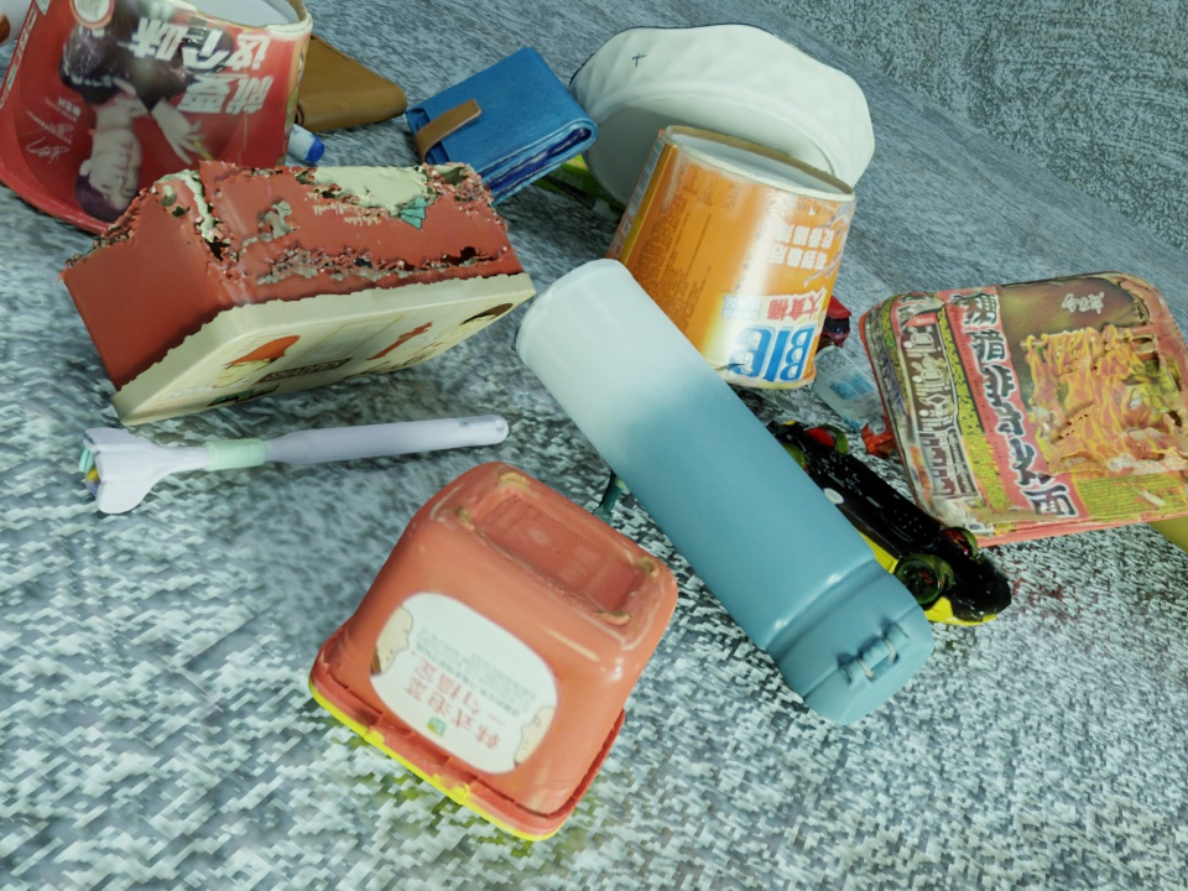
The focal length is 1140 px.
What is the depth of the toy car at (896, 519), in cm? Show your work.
Edges: (820, 425), (987, 620)
True span across the line of sight ~ 12.9 cm
Span in pixels = sqrt((987 - 820)**2 + (620 - 425)**2) = 257 px
Depth = focal length * true span / span in pixels = 1140 * 12.9 / 257 = 57.2 cm
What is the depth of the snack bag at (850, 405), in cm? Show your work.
Edges: (814, 361), (897, 453)
True span across the line of sight ~ 7.9 cm
Span in pixels = sqrt((897 - 814)**2 + (453 - 361)**2) = 124 px
Depth = focal length * true span / span in pixels = 1140 * 7.9 / 124 = 72.6 cm
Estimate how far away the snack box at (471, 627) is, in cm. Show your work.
Edges: (593, 514), (416, 775)
True span across the line of sight ~ 9.6 cm
Span in pixels = sqrt((593 - 416)**2 + (775 - 514)**2) = 315 px
Depth = focal length * true span / span in pixels = 1140 * 9.6 / 315 = 34.7 cm
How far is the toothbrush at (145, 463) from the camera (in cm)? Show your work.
Edges: (82, 455), (504, 439)
True span across the line of sight ~ 16.2 cm
Span in pixels = sqrt((504 - 82)**2 + (455 - 439)**2) = 422 px
Depth = focal length * true span / span in pixels = 1140 * 16.2 / 422 = 43.8 cm
